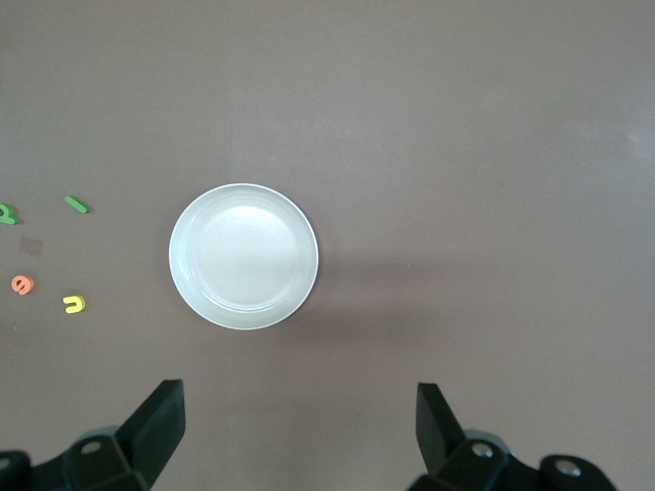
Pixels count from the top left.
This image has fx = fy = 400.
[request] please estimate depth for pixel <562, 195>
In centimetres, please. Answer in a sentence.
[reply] It's about 54.8 cm away.
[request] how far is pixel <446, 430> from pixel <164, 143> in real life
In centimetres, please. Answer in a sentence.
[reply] I get 52.6 cm.
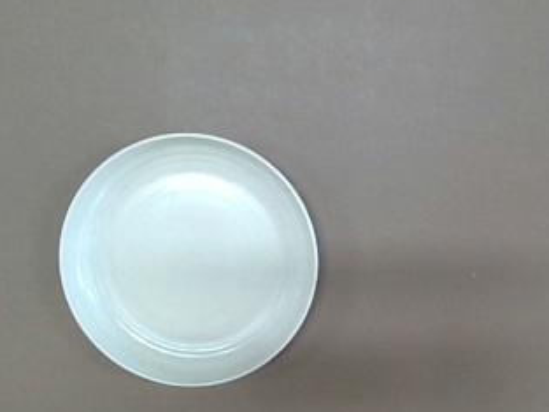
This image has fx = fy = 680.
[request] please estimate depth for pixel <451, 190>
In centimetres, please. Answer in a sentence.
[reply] It's about 53.4 cm away.
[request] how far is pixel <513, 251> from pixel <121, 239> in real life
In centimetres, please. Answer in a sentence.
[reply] I get 31.5 cm.
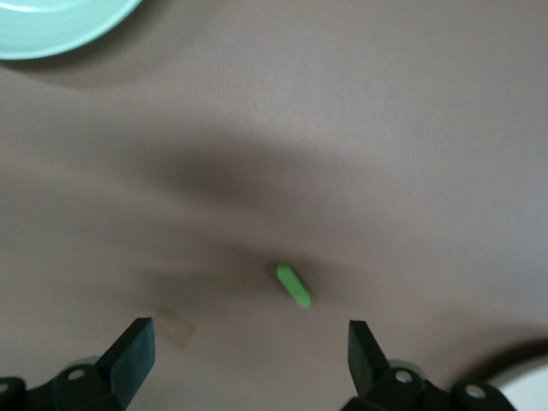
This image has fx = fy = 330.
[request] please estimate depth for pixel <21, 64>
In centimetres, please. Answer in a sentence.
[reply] It's about 19.6 cm away.
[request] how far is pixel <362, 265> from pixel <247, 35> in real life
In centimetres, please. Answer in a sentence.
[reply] I get 16.2 cm.
